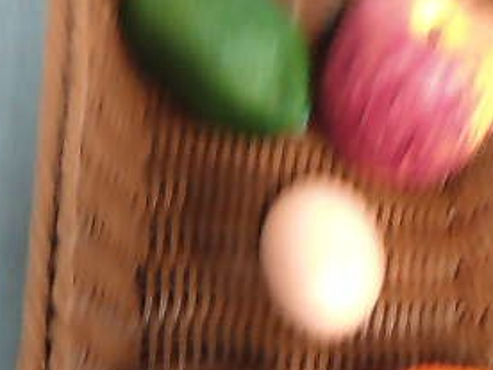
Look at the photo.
Planning a pinch grasp on the egg: how wide is it? No need to be exact. Answer: 4 centimetres
how far between the green fruit near (213,34) and the egg near (324,256)
No need to be exact. Answer: 9 centimetres
Tell me how far into the scene the apple sits, measured from the camera. No need to be exact. Answer: 28 centimetres
